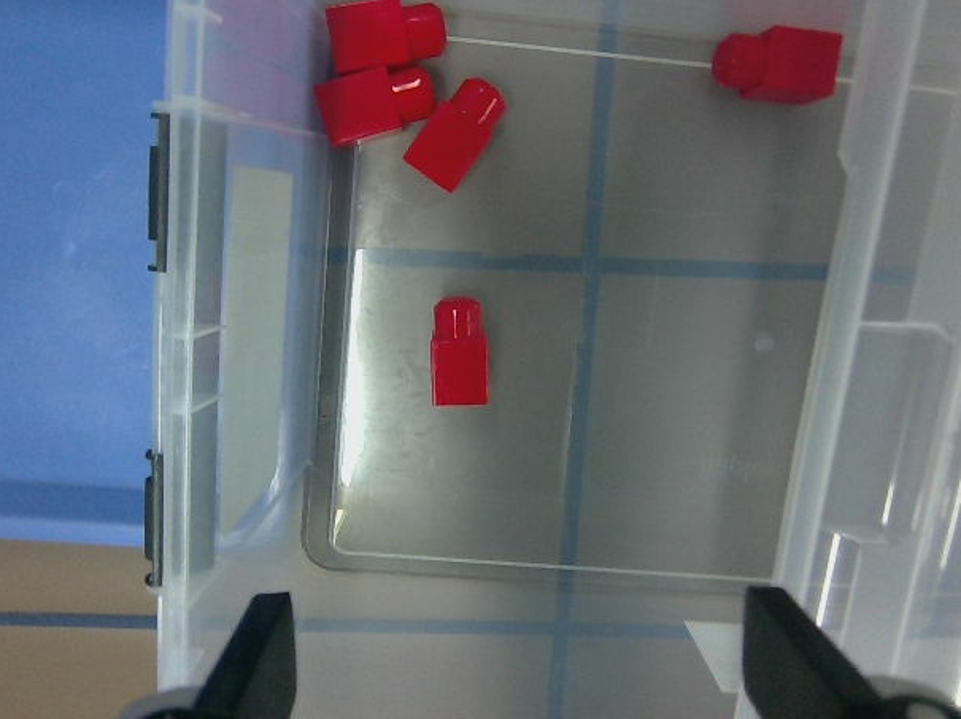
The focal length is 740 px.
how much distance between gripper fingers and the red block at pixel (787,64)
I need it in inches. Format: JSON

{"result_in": 13}

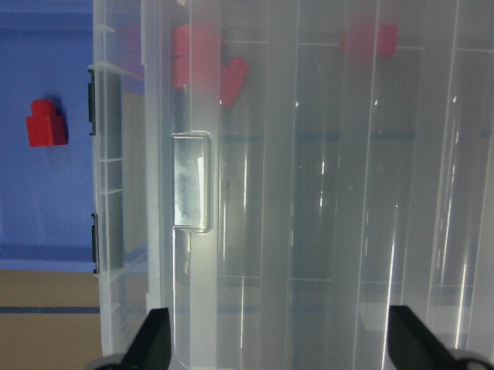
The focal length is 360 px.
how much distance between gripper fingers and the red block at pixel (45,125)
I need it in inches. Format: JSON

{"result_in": 16}

